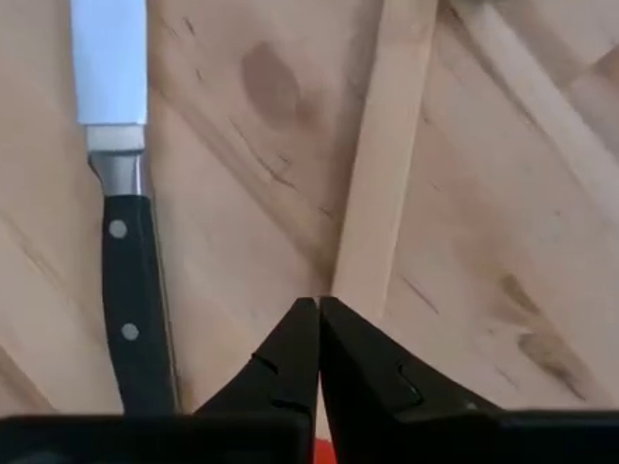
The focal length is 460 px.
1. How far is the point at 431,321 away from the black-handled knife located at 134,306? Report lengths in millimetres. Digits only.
103
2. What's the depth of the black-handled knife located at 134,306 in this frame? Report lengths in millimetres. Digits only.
154
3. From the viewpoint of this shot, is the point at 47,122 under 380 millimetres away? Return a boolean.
true
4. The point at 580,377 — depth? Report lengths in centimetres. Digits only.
15.7
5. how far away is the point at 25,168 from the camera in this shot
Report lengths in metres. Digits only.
0.165
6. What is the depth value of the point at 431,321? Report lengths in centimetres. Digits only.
15.9
